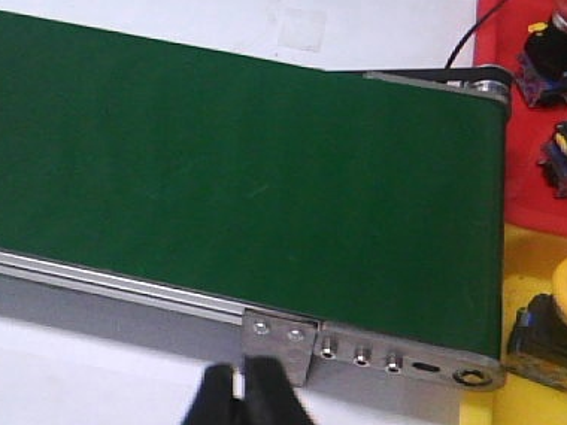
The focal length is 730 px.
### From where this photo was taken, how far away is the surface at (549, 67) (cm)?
46.8 centimeters, roughly.

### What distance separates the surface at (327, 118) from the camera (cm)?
Roughly 38.1 centimeters.

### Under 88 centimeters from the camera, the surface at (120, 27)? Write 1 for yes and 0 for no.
1

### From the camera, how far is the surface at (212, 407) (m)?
Estimated at 0.095 meters.

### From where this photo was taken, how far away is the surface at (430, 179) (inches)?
The camera is 14.3 inches from the surface at (430, 179).

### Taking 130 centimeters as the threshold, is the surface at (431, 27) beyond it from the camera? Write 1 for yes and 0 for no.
0

